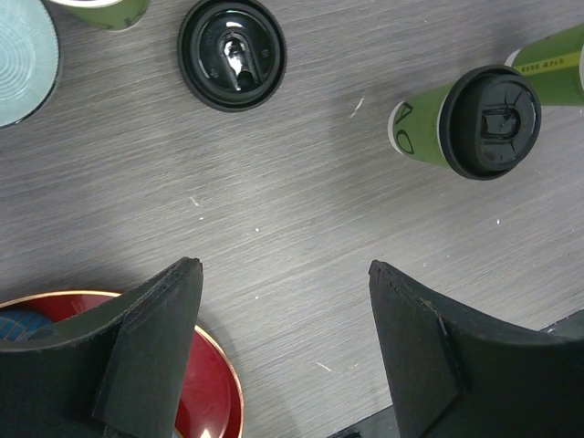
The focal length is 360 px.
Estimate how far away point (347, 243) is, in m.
0.393
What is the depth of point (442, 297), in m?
0.098
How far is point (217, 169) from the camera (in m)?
0.337
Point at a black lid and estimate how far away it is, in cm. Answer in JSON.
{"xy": [232, 46], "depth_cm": 27.7}
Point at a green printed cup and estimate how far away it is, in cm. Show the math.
Pixel: (552, 61)
Endpoints: (544, 38), (544, 104)
Span in the image = 104 - 38 = 66 px
Actual span ~ 6.3 cm
Distance from the camera = focal length * actual span / span in the image = 360 * 6.3 / 66 = 34.4 cm
